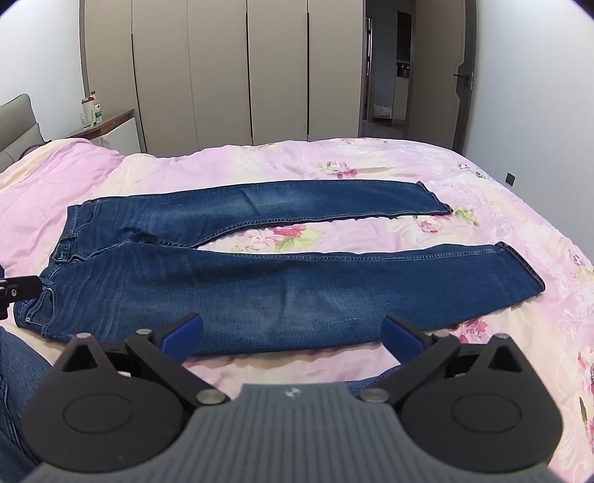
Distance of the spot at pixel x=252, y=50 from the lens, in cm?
Looks like 152.4 cm.
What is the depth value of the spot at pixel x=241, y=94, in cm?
I'd estimate 170.5 cm.
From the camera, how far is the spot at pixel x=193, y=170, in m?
0.792 m.
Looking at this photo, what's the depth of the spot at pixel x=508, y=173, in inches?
Maybe 64.3 in.
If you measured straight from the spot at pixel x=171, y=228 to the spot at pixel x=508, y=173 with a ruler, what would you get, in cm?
Estimated: 228.2 cm.
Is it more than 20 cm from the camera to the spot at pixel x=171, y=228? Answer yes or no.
Yes.
